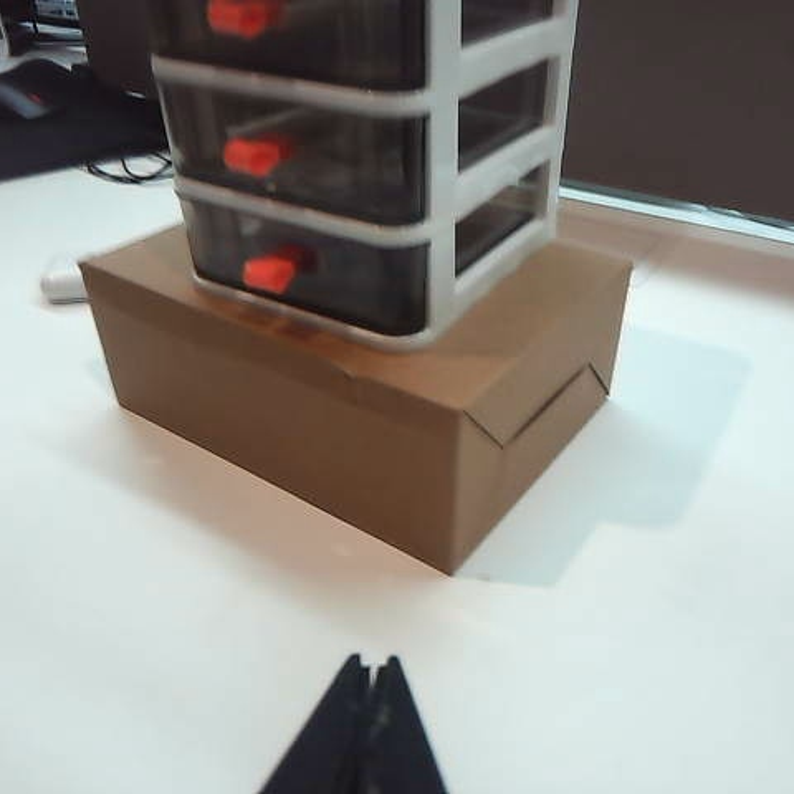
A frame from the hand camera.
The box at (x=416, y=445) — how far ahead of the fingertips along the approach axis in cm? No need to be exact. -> Roughly 19 cm.
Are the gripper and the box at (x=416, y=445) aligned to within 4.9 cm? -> No.
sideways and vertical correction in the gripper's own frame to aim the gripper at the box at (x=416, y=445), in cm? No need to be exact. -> Left by 1 cm, then down by 10 cm.
